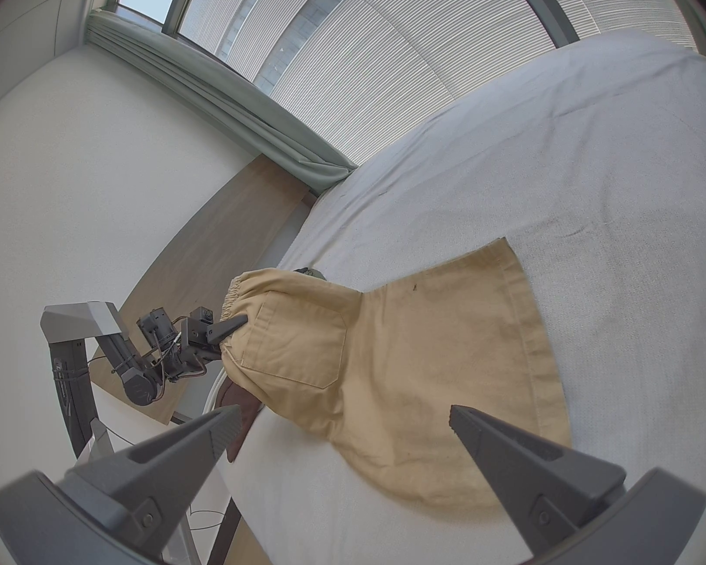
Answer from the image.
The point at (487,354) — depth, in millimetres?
Estimated at 189 millimetres.
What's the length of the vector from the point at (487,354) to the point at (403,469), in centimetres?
Close to 13.6 centimetres.
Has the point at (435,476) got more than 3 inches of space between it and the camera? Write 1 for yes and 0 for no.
1
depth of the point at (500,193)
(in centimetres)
Maybe 29.6 centimetres.
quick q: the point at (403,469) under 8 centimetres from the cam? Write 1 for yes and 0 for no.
0
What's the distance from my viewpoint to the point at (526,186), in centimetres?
About 26.2 centimetres from the camera.
